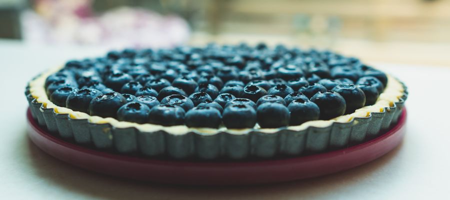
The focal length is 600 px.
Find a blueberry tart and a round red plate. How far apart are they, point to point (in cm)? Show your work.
Blueberry tart: at (217, 103), depth ≈ 32.3 cm
Round red plate: at (215, 169), depth ≈ 29.3 cm
Offset in the image plane ≈ 3.2 cm
Depth offset = 32.3 - 29.3 = 3.0 cm
Distance = √(offset in the image plane² + depth offset²) = √(3.2² + 3.0²) = 4.4 cm
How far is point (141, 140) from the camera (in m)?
0.298
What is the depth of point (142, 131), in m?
0.296
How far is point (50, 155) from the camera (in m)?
0.336
